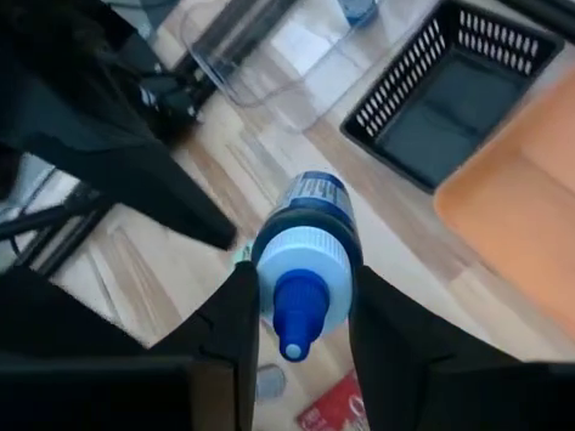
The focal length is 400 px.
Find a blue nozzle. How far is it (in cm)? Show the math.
Location: (299, 290)
Edge pixels: (274, 315), (325, 315)
Apparent size = 325 - 274 = 51 px
Real size ≈ 1.2 cm
Depth = focal length × real size / apparent size = 400 × 1.2 / 51 = 9.4 cm
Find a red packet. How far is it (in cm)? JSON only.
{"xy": [334, 413], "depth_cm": 37.4}
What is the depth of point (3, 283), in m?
0.13
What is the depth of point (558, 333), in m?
0.32
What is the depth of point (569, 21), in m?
0.34
